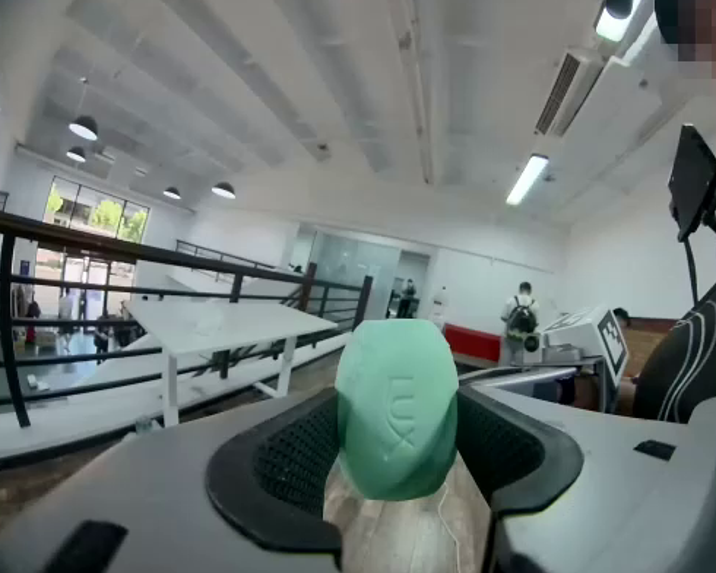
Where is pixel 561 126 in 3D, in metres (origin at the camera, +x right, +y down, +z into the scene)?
(1.821, -1.509, 1.227)

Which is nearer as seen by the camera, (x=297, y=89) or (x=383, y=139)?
(x=297, y=89)

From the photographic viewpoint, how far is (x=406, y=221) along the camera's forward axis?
175.97 inches

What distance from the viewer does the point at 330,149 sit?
15.498ft

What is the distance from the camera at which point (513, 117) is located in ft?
6.504

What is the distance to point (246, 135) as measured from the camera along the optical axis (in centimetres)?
447.6

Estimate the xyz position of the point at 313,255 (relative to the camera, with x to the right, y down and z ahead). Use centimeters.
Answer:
(-147.7, -102.9, 725.8)

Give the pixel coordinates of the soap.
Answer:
(396,407)

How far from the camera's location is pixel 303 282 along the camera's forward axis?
2.492 meters

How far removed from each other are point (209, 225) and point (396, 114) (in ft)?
22.704

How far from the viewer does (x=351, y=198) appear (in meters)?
4.973

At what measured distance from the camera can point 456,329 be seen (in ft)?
10.841

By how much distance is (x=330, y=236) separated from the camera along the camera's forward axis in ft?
23.982

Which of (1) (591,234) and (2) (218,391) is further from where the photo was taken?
(1) (591,234)

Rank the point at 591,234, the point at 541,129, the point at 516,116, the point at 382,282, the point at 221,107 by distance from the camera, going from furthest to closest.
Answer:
the point at 382,282 > the point at 221,107 > the point at 591,234 > the point at 516,116 > the point at 541,129

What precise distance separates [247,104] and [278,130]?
2.973ft

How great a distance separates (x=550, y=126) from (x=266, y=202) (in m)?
6.366

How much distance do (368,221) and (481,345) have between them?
11.221 feet
